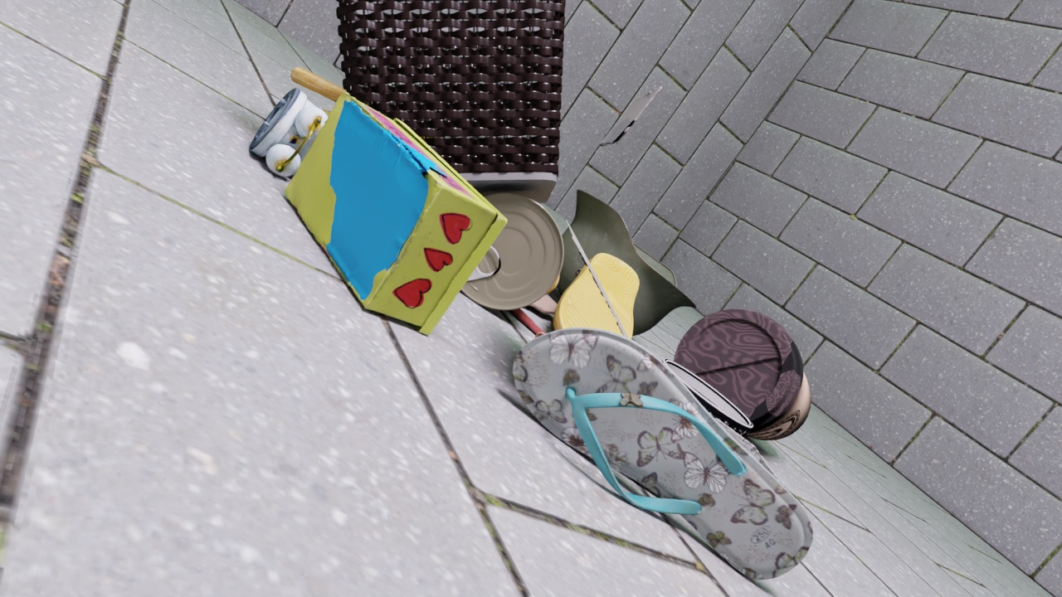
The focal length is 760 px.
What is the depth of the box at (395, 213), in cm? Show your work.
Opposite edges: (304, 158), (471, 274)
True size ≈ 17.8 cm
Size in the image = sqrt((471 - 304)^2 + (274 - 158)^2) = 203 px
Depth = focal length * true size / size in the image = 760 * 17.8 / 203 = 66.6 cm
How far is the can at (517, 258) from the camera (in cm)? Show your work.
Opposite edges: (529, 198), (499, 310)
True size ≈ 13.2 cm
Size in the image = sqrt((529 - 499)^2 + (310 - 198)^2) = 116 px
Depth = focal length * true size / size in the image = 760 * 13.2 / 116 = 86.5 cm
